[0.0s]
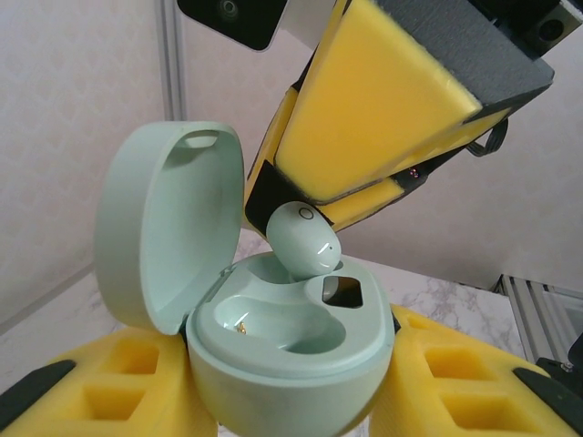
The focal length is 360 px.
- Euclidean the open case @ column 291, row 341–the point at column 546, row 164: 27 in
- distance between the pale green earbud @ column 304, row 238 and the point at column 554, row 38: 4 in
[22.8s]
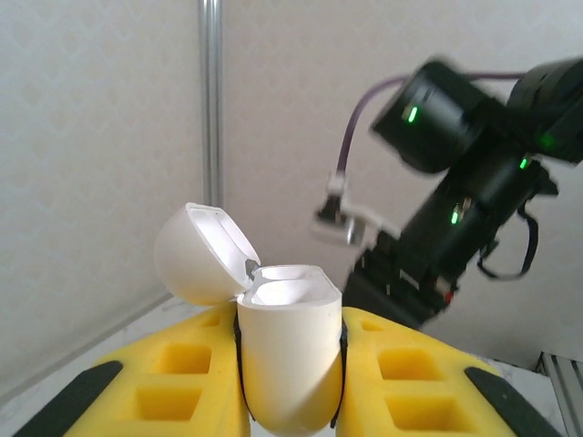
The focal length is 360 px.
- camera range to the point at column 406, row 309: 9 in
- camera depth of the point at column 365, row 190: 28 in
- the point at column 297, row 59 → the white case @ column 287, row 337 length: 29 in
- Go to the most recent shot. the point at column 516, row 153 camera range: 10 in
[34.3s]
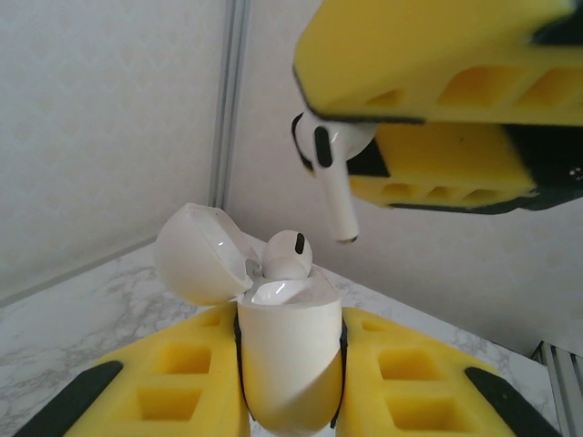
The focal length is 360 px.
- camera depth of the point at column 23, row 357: 17 in
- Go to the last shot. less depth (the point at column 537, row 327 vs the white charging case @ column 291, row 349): the white charging case @ column 291, row 349
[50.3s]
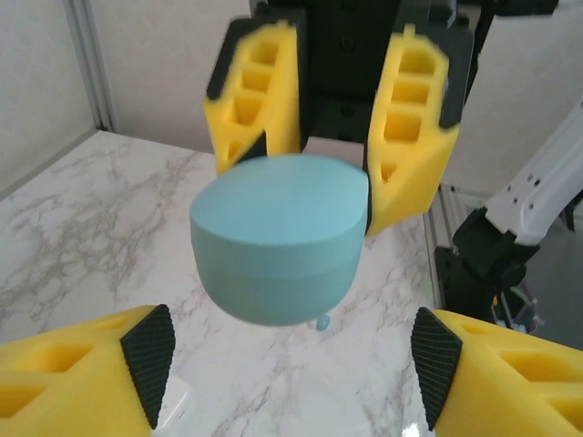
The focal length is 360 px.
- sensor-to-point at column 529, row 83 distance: 25 in
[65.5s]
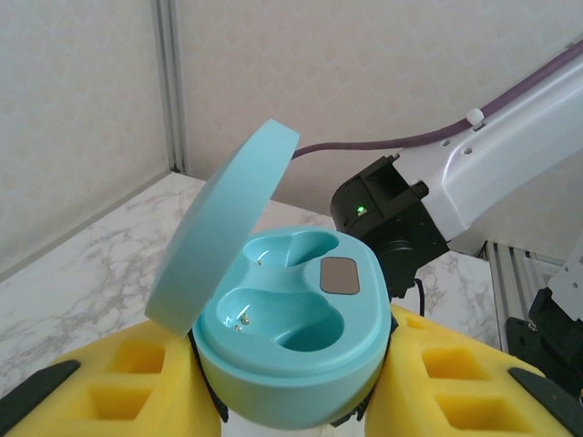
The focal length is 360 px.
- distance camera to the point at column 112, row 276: 22 in
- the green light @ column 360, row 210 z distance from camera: 10 in
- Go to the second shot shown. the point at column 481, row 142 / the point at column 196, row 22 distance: 26 in
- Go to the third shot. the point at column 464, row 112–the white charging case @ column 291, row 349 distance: 2 in
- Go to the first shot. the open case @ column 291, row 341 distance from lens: 3 in
